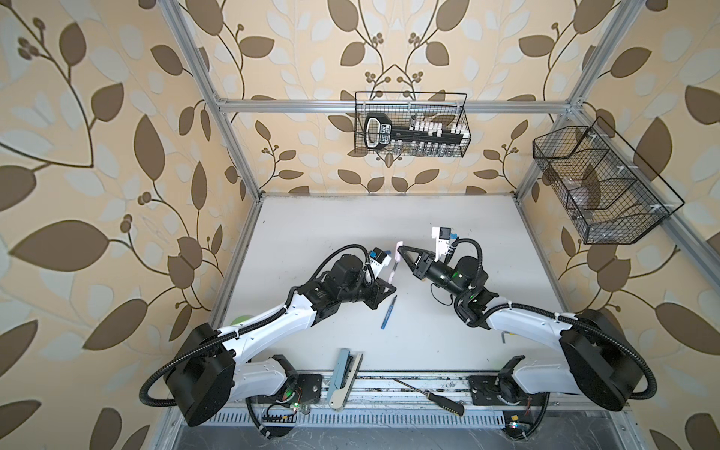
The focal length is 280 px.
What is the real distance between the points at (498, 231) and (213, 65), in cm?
115.1
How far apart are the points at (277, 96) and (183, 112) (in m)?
0.282
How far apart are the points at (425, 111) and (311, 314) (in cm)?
73.7
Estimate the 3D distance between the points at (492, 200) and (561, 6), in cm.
66.8
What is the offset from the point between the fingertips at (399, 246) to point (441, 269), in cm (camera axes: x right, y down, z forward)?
9.8, 5.3, -6.5
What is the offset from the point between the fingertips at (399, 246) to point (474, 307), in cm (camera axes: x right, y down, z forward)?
15.9, 13.0, -12.5
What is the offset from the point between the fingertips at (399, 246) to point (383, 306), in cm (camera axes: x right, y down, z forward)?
-3.9, 20.8, 14.3
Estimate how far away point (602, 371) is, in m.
0.423
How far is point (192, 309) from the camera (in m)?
0.849
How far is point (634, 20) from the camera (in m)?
0.729
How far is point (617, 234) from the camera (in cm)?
65.7
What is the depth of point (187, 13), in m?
0.756
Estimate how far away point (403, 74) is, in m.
0.870
